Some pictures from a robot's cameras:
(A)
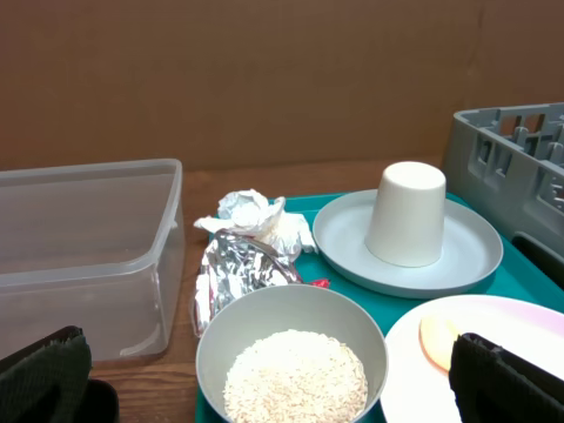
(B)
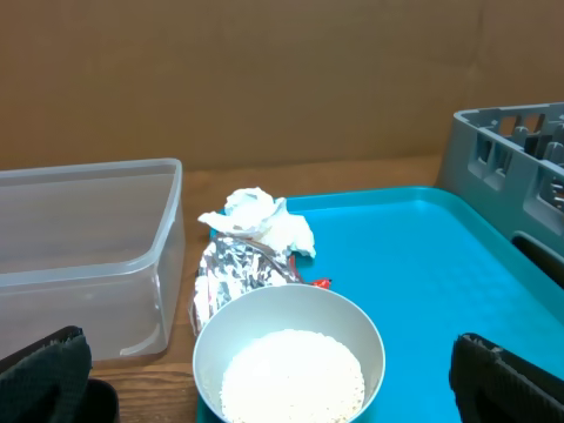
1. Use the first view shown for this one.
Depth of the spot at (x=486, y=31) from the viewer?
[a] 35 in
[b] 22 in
[b]
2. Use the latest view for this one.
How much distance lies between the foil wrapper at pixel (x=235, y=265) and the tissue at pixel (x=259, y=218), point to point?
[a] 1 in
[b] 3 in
[b]
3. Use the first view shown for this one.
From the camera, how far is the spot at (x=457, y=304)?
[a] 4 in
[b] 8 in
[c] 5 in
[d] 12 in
[d]
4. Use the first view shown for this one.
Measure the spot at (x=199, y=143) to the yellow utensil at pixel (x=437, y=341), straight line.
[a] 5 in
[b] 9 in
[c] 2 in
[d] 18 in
[d]
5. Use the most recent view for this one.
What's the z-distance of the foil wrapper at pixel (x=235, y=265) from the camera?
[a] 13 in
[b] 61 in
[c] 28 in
[a]
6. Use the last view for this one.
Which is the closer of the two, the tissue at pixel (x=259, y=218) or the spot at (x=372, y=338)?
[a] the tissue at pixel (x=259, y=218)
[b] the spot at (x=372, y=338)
[b]
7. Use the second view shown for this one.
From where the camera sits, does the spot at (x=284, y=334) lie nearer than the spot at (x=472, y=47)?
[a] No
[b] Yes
[b]
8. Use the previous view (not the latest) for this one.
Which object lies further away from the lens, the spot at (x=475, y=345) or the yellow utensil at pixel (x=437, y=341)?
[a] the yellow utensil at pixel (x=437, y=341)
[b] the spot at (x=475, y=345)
[a]
